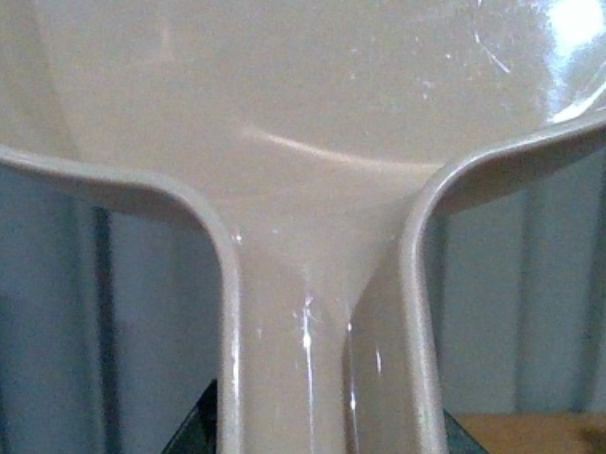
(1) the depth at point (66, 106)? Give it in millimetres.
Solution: The depth is 175 millimetres.
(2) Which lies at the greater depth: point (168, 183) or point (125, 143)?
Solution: Probably point (125, 143).
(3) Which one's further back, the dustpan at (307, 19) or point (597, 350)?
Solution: Point (597, 350), by depth.
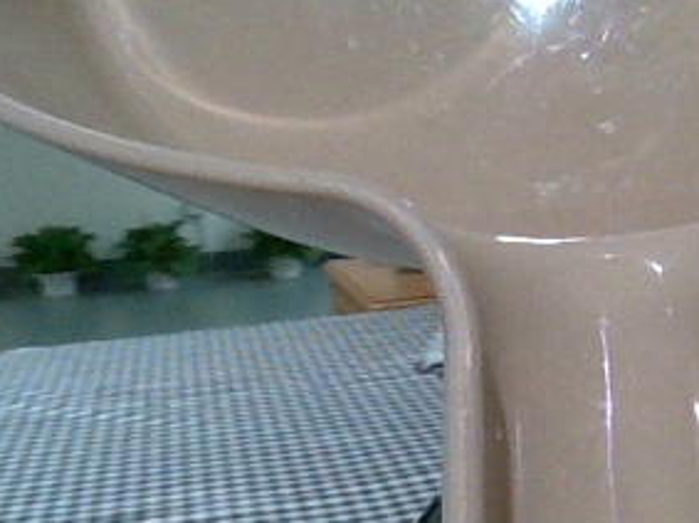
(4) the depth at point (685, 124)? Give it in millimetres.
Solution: The depth is 148 millimetres.
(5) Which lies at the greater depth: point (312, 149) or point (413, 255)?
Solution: Probably point (312, 149).
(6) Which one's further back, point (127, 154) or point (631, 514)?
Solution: Point (127, 154), by depth.
